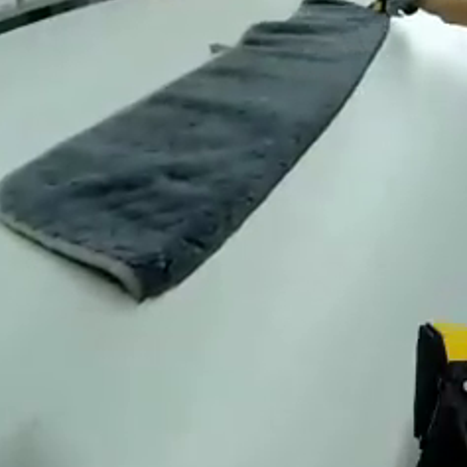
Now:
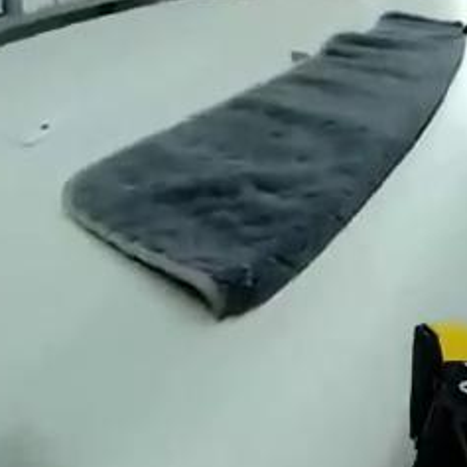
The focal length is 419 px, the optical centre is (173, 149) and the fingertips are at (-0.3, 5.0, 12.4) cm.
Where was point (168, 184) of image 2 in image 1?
[86, 181]
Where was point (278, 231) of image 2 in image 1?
[189, 215]
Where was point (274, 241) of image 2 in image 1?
[186, 224]
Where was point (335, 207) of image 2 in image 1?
[245, 190]
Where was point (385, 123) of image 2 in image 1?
[299, 106]
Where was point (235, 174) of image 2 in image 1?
[150, 166]
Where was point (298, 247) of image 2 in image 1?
[209, 229]
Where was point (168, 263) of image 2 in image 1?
[87, 253]
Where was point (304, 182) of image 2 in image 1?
[216, 168]
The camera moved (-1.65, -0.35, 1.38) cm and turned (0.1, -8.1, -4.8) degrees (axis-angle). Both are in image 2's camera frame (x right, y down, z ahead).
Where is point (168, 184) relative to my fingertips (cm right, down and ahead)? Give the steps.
Same point in image 1: (86, 181)
Lens distortion: small
Corrected for the turn = (86, 181) rotated by (-0.1, 8.1, 4.8) degrees = (144, 176)
Parallax in x = 144 − 168 = -24 px
Pixels from centre = 144 − 173 = -29 px
Depth = (focal length × move right − pixels from centre × move ahead) ÷ parallax = (419 × (-1.65) − (-29) × 1.38) ÷ (-24) = (-691.35 − (-40.02)) ÷ (-24) = -651.33 ÷ (-24) = 27.1 cm
Right of the camera = (x − centre x) × depth ÷ focal length = (168 − 173) × 27.1 ÷ 419 = -0.3 cm
Down from the camera = (y − centre y) × depth ÷ focal length = (184 − 149) × 27.1 ÷ 419 = 2.3 cm
From the fingertips = (right, down, depth) − fingertips = (-0.3, 2.3, 27.1) − (-0.3, 5.0, 12.4) = (0.0, -2.7, 14.7) cm
If I closed now, would that point be between the fingertips? no
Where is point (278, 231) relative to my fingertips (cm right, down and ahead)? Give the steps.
Same point in image 1: (189, 215)
Lens distortion: too large to triangulate
Depth by eye ≈ 21.1 cm
Right of the camera ≈ 5.5 cm
Down from the camera ≈ 4.3 cm
From the fingertips = (right, down, depth) − fingertips = (5.5, 4.3, 21.1) − (-0.3, 5.0, 12.4) = (5.8, -0.7, 8.7) cm
If I closed now, would that point be between the fingertips? no
